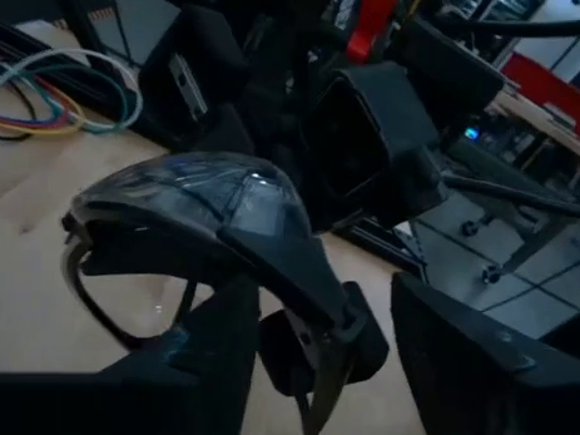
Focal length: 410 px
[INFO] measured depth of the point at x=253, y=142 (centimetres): 18.7
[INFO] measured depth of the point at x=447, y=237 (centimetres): 309.3
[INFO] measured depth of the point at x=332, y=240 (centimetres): 63.0
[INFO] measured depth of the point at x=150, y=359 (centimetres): 6.1
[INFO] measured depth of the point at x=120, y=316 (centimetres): 35.4
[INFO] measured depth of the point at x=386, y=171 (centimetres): 16.6
